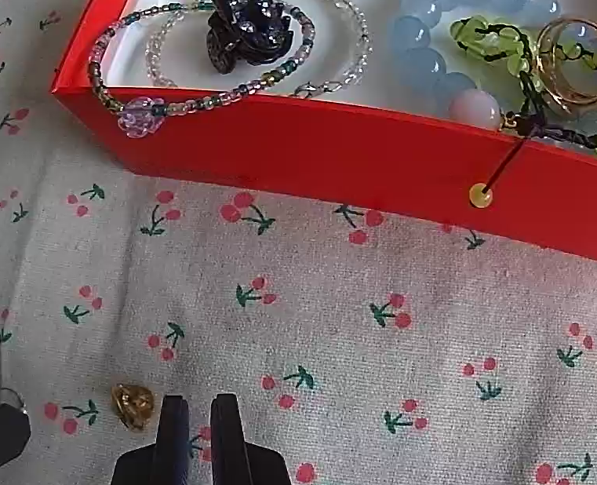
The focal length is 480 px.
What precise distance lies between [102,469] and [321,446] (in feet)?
0.225

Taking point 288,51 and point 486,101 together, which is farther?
point 288,51

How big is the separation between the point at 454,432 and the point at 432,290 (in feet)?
0.135

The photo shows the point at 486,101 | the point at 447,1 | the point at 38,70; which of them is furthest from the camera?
the point at 38,70

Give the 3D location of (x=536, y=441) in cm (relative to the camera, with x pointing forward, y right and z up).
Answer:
(12.0, 7.2, -5.4)

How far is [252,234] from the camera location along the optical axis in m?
0.152

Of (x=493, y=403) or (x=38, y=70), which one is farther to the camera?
(x=38, y=70)

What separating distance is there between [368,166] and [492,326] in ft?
0.192

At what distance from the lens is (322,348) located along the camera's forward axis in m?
0.135

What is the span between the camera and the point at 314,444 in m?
0.128

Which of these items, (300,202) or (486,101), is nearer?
(486,101)

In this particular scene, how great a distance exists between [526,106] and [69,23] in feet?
0.602

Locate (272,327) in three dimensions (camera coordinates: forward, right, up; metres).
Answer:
(0.138, -0.007, -0.024)

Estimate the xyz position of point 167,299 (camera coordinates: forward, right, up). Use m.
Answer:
(0.146, -0.041, -0.018)

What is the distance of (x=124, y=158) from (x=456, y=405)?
0.129 metres

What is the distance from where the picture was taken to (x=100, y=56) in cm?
11.6

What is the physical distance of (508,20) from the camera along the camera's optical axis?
0.125 m

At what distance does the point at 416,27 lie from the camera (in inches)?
4.77

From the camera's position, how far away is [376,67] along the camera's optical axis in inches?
4.84

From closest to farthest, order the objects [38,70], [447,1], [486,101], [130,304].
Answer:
[486,101]
[447,1]
[130,304]
[38,70]

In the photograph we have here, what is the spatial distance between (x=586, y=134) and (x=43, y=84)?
19.3cm

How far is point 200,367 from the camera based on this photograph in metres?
0.137

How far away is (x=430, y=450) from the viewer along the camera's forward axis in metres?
0.124
